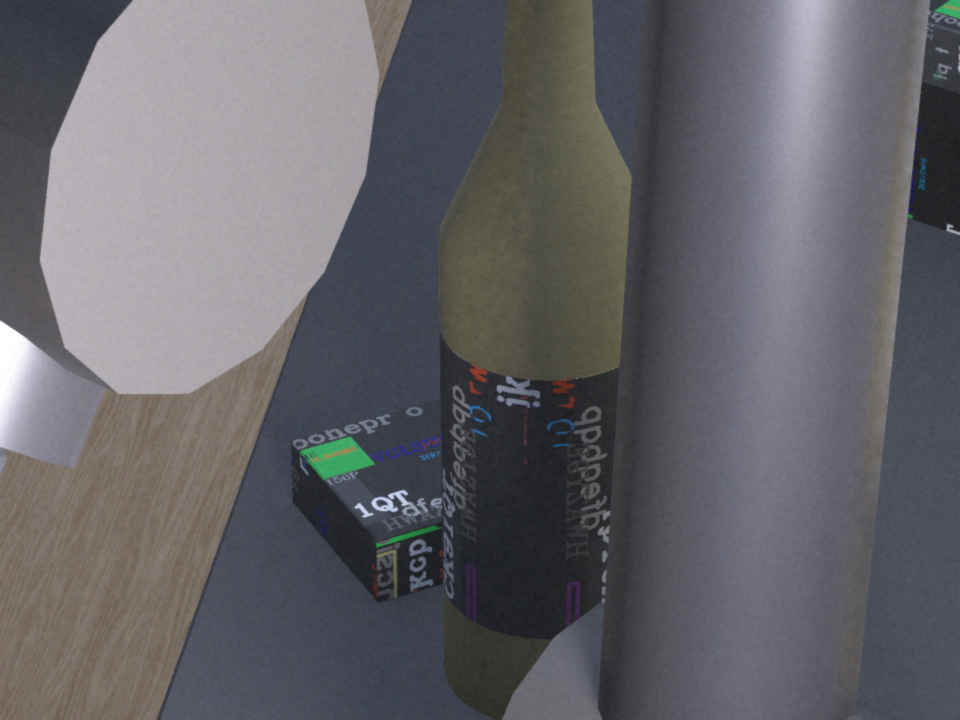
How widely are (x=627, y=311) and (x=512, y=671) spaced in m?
0.345

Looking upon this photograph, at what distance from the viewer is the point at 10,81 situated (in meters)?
0.698

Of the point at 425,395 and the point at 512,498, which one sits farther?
the point at 425,395

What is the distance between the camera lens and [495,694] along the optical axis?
4.392ft

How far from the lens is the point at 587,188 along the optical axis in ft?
4.069

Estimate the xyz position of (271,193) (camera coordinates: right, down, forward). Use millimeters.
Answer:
(-43, -34, 748)

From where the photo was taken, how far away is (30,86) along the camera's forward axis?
69.5cm

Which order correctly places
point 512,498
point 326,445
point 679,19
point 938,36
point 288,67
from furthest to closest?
1. point 938,36
2. point 326,445
3. point 512,498
4. point 679,19
5. point 288,67

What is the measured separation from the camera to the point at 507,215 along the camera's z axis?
1.242m

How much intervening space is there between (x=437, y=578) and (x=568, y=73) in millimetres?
264

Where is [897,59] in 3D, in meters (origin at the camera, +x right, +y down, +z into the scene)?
(0.108, -0.078, 0.952)

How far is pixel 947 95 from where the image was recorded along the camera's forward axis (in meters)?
1.612

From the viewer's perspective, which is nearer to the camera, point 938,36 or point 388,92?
point 938,36

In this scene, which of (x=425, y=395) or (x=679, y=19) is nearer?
(x=679, y=19)

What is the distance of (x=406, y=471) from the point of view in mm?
1429

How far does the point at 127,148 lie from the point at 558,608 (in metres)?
0.626

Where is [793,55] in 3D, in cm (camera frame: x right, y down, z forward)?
(8.0, -7.8, 93.9)

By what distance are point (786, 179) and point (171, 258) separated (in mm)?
269

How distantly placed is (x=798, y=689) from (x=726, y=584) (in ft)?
0.142

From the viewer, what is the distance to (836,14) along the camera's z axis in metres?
0.935

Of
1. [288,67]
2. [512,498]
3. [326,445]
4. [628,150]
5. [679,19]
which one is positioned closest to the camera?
[288,67]

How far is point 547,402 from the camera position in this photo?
1266 mm

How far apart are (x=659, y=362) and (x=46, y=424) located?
294 mm
